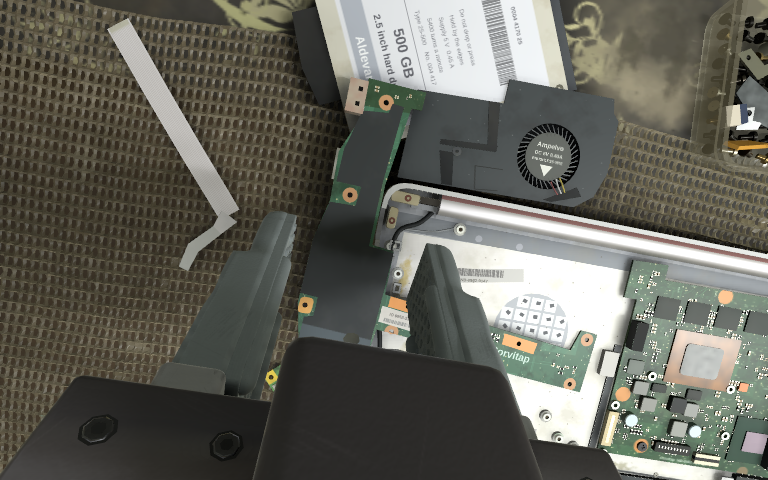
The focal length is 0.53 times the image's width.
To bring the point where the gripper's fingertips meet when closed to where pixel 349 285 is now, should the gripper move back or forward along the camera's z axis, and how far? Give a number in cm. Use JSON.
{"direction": "forward", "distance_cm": 2.4}

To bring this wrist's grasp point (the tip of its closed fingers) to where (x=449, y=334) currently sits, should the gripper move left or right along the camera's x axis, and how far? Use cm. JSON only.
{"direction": "right", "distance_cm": 2.9}

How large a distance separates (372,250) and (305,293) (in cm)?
3.5

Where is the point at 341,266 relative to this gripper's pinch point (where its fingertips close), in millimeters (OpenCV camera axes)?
(-7, 4, 22)

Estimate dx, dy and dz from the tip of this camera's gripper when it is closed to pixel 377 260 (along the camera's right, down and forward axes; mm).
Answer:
(8, 2, 24)

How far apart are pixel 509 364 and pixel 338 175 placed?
0.119m

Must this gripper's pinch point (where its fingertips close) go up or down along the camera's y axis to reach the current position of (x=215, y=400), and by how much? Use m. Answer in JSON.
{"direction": "down", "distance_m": 0.019}

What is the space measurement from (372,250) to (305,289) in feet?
0.110

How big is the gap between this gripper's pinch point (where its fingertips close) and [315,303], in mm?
36

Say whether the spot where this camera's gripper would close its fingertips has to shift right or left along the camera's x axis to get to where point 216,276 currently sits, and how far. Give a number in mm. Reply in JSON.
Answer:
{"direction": "left", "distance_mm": 69}

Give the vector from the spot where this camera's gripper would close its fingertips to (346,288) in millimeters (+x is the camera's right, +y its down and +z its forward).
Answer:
(-5, 14, 24)

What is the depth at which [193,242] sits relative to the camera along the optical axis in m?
0.190

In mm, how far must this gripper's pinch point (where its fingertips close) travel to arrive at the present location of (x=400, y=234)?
37

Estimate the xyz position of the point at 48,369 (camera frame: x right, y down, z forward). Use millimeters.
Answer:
(-159, 62, 196)

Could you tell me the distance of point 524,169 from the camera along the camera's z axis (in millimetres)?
189

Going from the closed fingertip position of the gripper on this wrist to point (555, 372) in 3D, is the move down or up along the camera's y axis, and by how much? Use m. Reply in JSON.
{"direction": "down", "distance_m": 0.057}

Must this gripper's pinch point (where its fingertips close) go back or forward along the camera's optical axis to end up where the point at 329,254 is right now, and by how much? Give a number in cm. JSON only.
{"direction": "forward", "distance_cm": 2.1}

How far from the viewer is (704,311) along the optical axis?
198mm

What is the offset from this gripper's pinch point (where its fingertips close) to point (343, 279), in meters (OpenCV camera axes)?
(-0.007, 0.010, 0.023)

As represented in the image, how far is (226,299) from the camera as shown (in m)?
0.101
